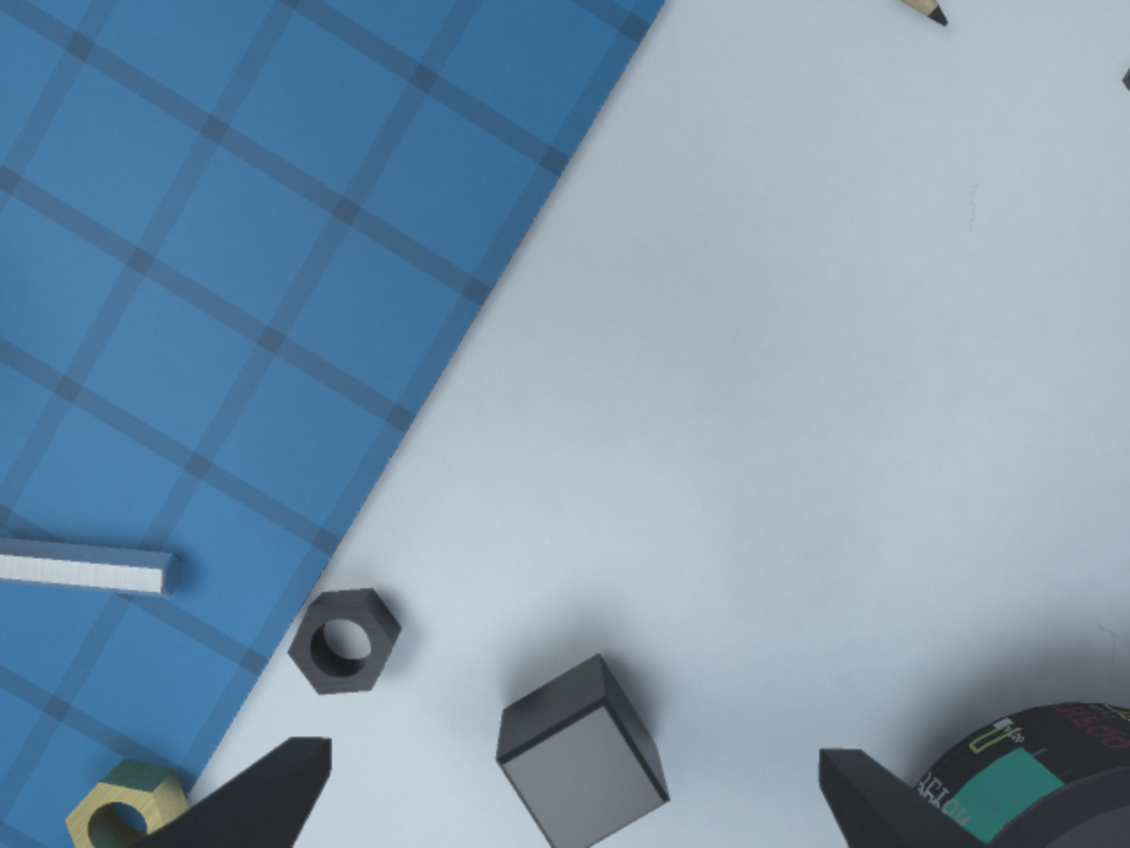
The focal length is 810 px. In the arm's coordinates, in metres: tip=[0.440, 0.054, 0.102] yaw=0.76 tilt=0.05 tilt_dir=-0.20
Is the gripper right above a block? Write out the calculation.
Block: at (581, 757)
Where the gripper would land: (572, 725)
Error right in the picture ≈ 0.002 m
Error up in the picture ≈ -0.006 m
Picture right, in the arm's axes = (cos(yaw), sin(yaw)) = (cos(0.76), sin(0.76)) = (0.725, 0.689)
Picture up, in the arm's axes = (-sin(yaw), cos(yaw)) = (-0.689, 0.725)
Move = error right * picture right + error up * picture up = 0.002 * (0.725, 0.689) + (-0.006) * (-0.689, 0.725) = (0.006, -0.003) m
New position = tip + move = (0.440, 0.054) + (0.006, -0.003) = (0.446, 0.051) m
Length of the move = sqrt(0.006^2 + (-0.003)^2) = 0.007 m
Lined up (within 0.02 m)? 0.007 < 0.02, so yes
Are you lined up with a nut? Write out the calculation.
Nut: at (331, 665)
Where the gripper would land: (572, 725)
Error right in the picture ≈ -0.052 m
Error up in the picture ≈ 0.004 m
Picture right, in the arm's axes = (cos(yaw), sin(yaw)) = (cos(0.76), sin(0.76)) = (0.725, 0.689)
Picture up, in the arm's axes = (-sin(yaw), cos(yaw)) = (-0.689, 0.725)
Move = error right * picture right + error up * picture up = -0.052 * (0.725, 0.689) + 0.004 * (-0.689, 0.725) = (-0.040, -0.033) m
New position = tip + move = (0.440, 0.054) + (-0.040, -0.033) = (0.400, 0.021) m
Length of the move = sqrt((-0.040)^2 + (-0.033)^2) = 0.052 m
Lined up (within 0.02 m)? 0.052 >= 0.02, so no
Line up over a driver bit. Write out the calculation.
Driver bit: at (89, 567)
Where the gripper would land: (572, 725)
Error right in the picture ≈ -0.100 m
Error up in the picture ≈ 0.026 m
Picture right, in the arm's axes = (cos(yaw), sin(yaw)) = (cos(0.76), sin(0.76)) = (0.725, 0.689)
Picture up, in the arm's axes = (-sin(yaw), cos(yaw)) = (-0.689, 0.725)
Move = error right * picture right + error up * picture up = -0.100 * (0.725, 0.689) + 0.026 * (-0.689, 0.725) = (-0.090, -0.050) m
New position = tip + move = (0.440, 0.054) + (-0.090, -0.050) = (0.350, 0.004) m
Length of the move = sqrt((-0.090)^2 + (-0.050)^2) = 0.103 m
Lined up already (within 0.02 m)? 0.103 >= 0.02, so no
